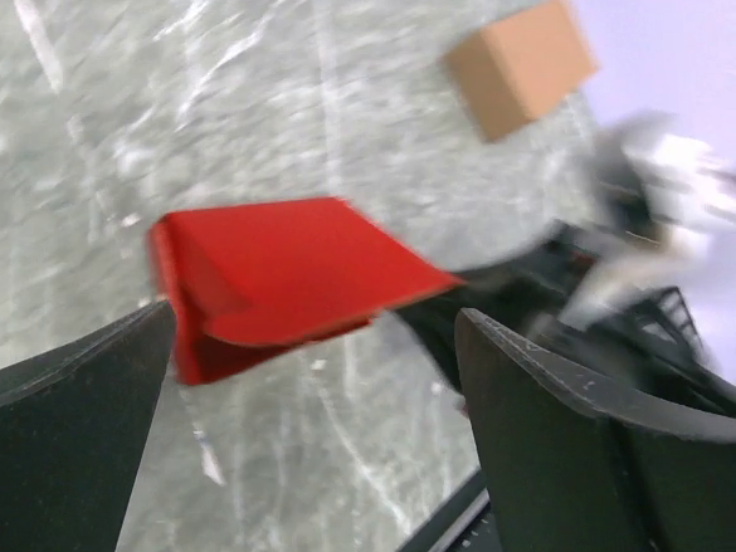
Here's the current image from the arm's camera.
Q1. left or right to line up w/ the brown cardboard box near [516, 66]? Answer in a sentence.
A1. The brown cardboard box near [516, 66] lies to the gripper's right.

Q2. How far does the arm still need to advance before the fingertips are even with the brown cardboard box near [516, 66]? I need it in mm. Answer in a sentence.
A2. The forward distance from the fingertips along the gripper's axis to the brown cardboard box near [516, 66] is 329 mm.

